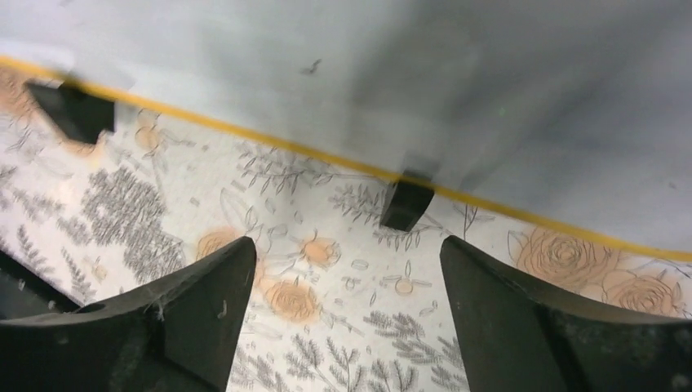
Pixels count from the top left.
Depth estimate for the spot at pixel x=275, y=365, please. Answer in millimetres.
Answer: 222 mm.
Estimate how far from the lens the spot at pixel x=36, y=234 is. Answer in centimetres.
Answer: 21.8 cm.
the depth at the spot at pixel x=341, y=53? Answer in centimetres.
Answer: 8.1 cm.
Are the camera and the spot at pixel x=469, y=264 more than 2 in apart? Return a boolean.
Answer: True
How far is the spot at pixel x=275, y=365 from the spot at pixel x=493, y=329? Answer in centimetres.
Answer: 16.7 cm.
